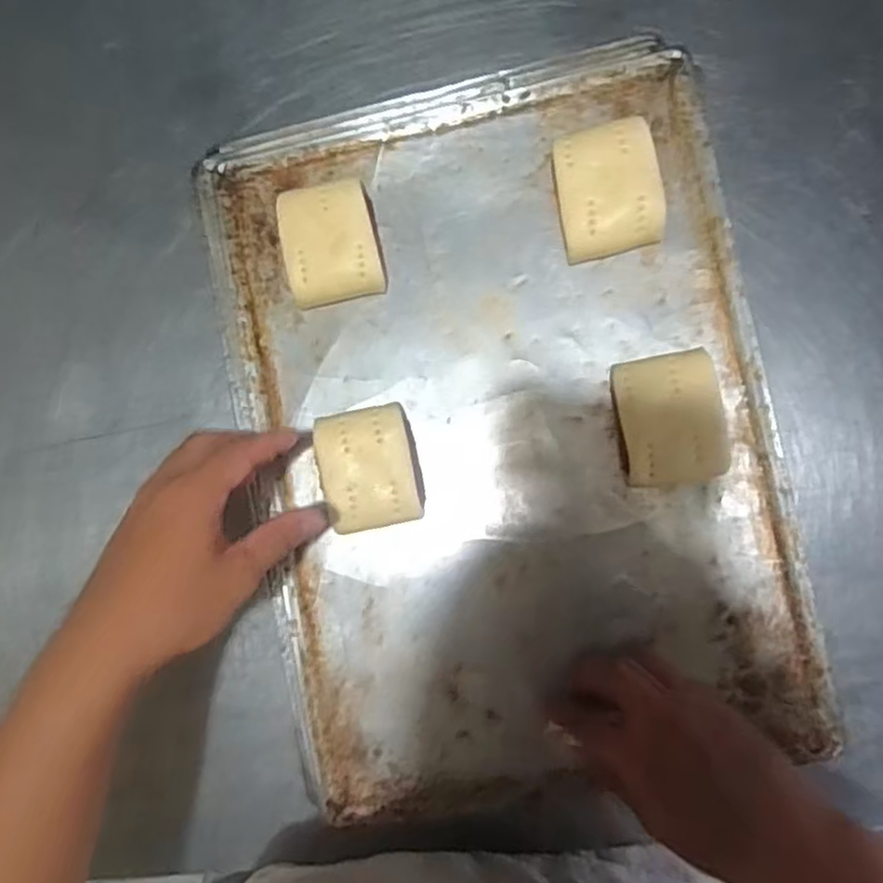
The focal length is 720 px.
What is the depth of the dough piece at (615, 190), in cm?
45.6
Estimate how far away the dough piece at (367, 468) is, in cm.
47.0
